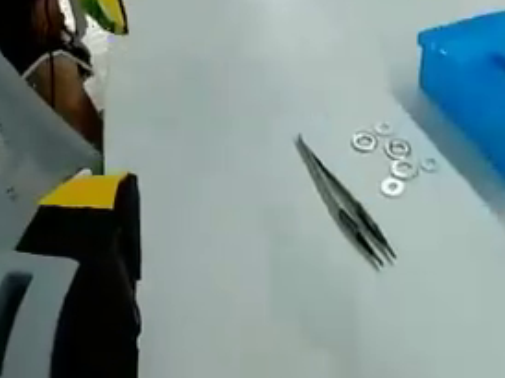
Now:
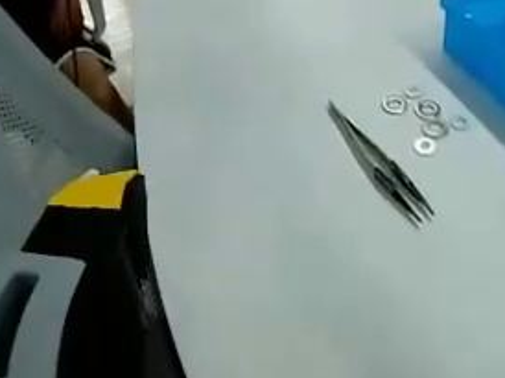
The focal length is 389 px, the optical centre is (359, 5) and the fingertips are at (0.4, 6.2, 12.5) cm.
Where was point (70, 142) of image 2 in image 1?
[40, 154]
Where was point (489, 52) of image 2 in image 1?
[465, 91]
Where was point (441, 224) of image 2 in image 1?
[404, 267]
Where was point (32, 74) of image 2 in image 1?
[2, 88]
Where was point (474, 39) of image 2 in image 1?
[451, 77]
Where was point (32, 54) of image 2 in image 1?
[3, 68]
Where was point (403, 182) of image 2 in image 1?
[367, 224]
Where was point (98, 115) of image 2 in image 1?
[66, 129]
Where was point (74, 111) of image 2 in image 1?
[43, 125]
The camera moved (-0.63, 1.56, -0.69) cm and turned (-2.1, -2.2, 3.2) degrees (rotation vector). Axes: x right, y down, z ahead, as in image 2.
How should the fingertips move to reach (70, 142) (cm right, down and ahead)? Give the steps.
Same point in image 1: (40, 154)
Lens distortion: too large to triangulate
Depth ≈ 21.2 cm
Right of the camera ≈ -21.0 cm
Down from the camera ≈ 10.0 cm
From the fingertips = (right, down, depth) − fingertips = (-21.0, 10.0, 21.2) − (0.4, 6.2, 12.5) = (-21.4, 3.8, 8.7) cm
Between the fingers? no
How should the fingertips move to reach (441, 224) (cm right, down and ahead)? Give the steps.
Same point in image 1: (404, 267)
Lens distortion: too large to triangulate
Depth ≈ 20.2 cm
Right of the camera ≈ 4.9 cm
Down from the camera ≈ 13.0 cm
From the fingertips = (right, down, depth) − fingertips = (4.9, 13.0, 20.2) − (0.4, 6.2, 12.5) = (4.5, 6.8, 7.7) cm
Between the fingers? no
